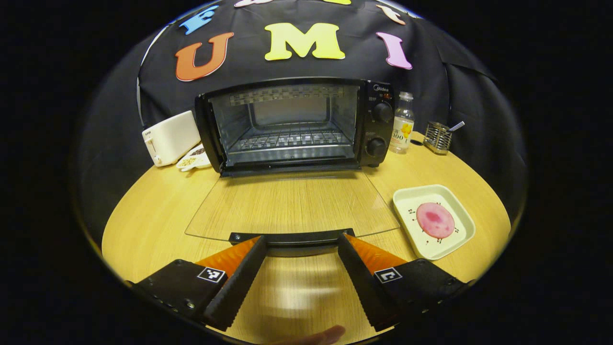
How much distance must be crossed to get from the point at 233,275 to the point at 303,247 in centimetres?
8.8

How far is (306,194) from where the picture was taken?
23.9cm

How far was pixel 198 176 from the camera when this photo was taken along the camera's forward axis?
0.983 ft

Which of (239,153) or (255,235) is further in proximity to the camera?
(239,153)

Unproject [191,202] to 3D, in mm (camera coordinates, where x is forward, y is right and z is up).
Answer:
(225, -210, -57)

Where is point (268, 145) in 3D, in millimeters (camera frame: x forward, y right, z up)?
(298, -72, 68)

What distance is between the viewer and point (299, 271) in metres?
0.132

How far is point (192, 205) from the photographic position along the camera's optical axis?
0.715 ft

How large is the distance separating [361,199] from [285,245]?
14.0 centimetres

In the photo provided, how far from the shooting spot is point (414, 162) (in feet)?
0.998

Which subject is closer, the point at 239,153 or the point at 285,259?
the point at 285,259

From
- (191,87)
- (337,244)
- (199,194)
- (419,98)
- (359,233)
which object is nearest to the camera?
(337,244)

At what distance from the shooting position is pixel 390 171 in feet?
0.916

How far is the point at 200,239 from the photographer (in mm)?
159

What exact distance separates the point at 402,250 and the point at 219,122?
1.168ft

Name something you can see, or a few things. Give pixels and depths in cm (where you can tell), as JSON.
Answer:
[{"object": "small white dish", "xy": [194, 159], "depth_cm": 34.4}, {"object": "clear bottle", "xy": [402, 123]}, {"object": "small wire-mesh holder", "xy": [437, 137]}, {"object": "cream square tray", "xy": [407, 203], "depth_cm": 20.0}, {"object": "white smooth-sided toaster", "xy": [170, 137]}, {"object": "pale wood-grain round table", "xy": [153, 220]}]

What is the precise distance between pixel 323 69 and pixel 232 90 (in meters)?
0.477

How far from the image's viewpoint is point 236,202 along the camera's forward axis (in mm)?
227
